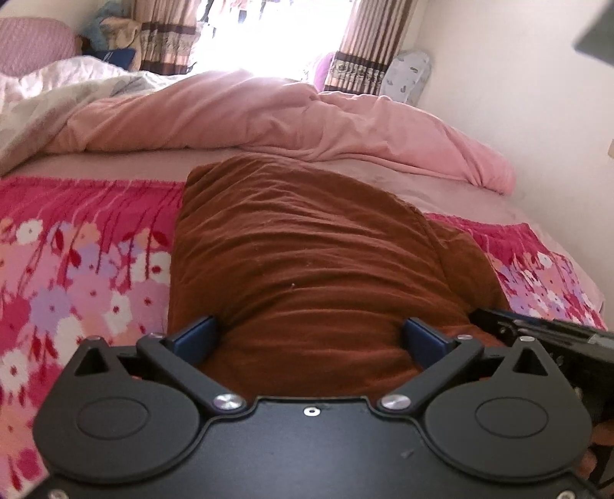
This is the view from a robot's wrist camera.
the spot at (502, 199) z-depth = 81 cm.
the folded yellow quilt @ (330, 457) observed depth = Not in frame.
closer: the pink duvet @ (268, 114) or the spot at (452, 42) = The pink duvet @ (268, 114).
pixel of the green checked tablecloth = Not in this picture.
